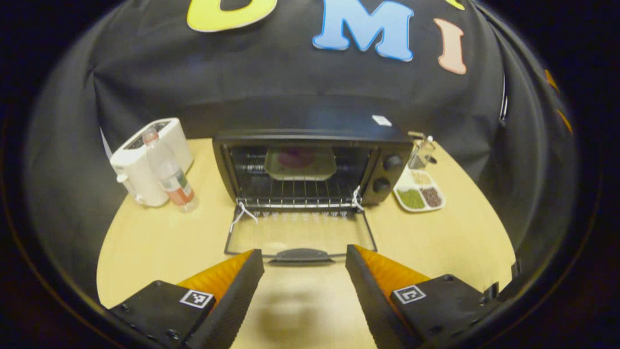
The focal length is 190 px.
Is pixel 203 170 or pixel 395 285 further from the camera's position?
pixel 203 170

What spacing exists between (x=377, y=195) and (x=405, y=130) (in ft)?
1.54

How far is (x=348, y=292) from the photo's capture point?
239mm

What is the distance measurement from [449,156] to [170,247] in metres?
0.94

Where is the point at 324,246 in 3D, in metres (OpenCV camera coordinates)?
(0.026, 0.145, 0.305)

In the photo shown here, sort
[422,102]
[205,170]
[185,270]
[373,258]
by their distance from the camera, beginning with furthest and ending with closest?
[422,102] → [205,170] → [185,270] → [373,258]

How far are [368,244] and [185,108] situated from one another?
0.70 metres

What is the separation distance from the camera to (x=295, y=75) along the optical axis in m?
0.48

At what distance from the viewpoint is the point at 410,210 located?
365 millimetres

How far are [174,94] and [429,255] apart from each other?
876 millimetres

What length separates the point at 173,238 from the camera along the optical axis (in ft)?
0.93

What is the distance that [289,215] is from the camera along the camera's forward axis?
0.36m

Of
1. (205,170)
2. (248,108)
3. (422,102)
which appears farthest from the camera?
(422,102)

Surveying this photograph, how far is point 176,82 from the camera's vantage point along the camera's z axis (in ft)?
1.36

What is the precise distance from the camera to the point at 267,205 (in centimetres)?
34.2

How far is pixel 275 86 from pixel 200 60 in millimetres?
266

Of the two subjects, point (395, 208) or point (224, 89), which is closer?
point (395, 208)

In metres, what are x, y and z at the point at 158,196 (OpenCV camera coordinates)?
(-0.370, 0.066, 0.338)

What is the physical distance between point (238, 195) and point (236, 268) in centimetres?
25.4

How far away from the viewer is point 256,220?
1.112ft

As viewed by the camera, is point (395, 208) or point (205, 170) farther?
point (205, 170)

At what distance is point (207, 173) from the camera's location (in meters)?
0.46

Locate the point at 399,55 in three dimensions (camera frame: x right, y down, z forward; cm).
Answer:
(30.1, -43.3, 43.1)
